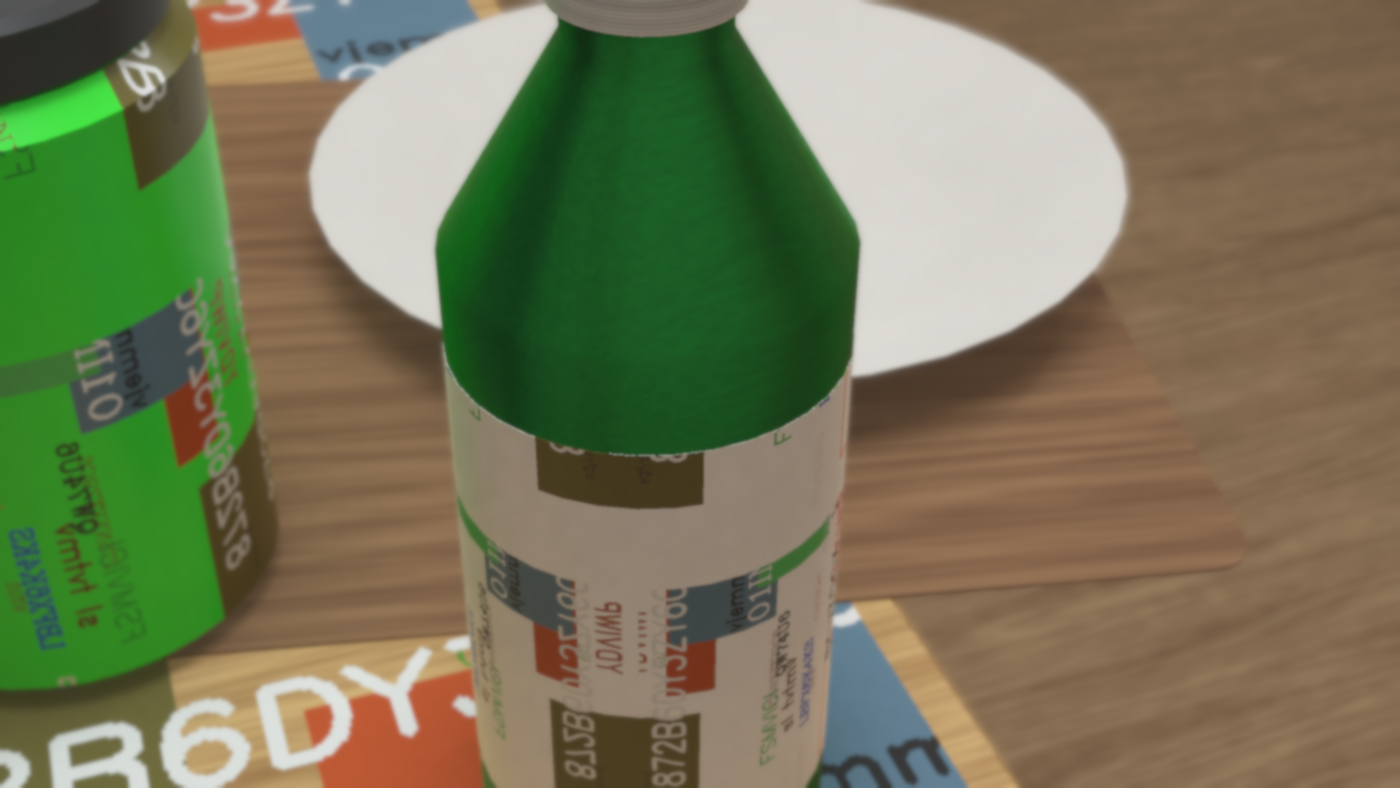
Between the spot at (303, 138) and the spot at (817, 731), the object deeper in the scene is the spot at (303, 138).
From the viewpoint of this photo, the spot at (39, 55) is 29.5 centimetres away.
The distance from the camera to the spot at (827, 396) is 27.7 centimetres.
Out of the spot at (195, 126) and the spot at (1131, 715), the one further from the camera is the spot at (1131, 715).
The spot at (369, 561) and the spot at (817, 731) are 12.4 centimetres apart.
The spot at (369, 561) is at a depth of 40.2 centimetres.
